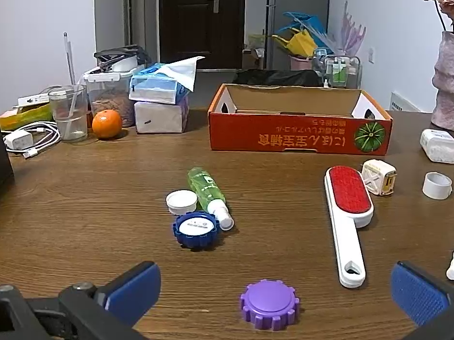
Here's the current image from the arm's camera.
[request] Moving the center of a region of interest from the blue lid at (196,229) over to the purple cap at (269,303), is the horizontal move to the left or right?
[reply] Right
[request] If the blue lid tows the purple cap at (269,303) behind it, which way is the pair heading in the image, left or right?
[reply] Left
